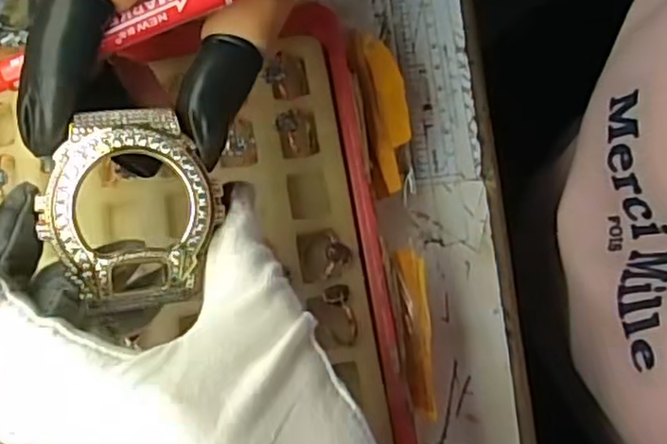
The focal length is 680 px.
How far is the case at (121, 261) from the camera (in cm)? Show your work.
Edges: (123, 111), (123, 312)
Physical size ≈ 5.4 cm
Size in pixels = 312 - 111 = 201 px
Distance = focal length · physical size / size in pixels = 680 · 5.4 / 201 = 18.3 cm
